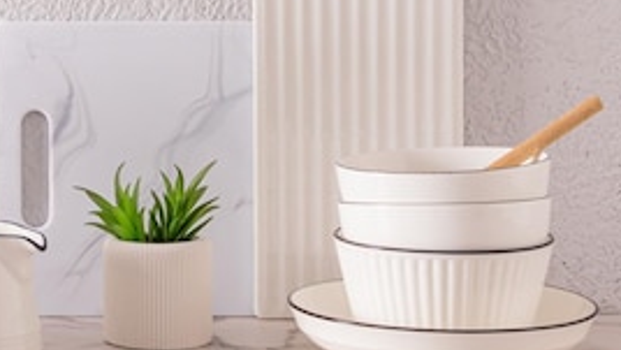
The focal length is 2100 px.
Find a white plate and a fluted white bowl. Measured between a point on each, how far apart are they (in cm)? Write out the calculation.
White plate: at (441, 346), depth ≈ 140.3 cm
Fluted white bowl: at (443, 286), depth ≈ 141.7 cm
Difference in the image plane ≈ 3.9 cm
Depth difference = 141.7 - 140.3 = 1.4 cm
Straight-line distance = sqrt(difference in the image plane^2 + depth difference^2) = sqrt(3.9^2 + 1.4^2) = 4.1 cm
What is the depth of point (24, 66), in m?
1.624
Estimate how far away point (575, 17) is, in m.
1.629
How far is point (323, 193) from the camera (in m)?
1.618
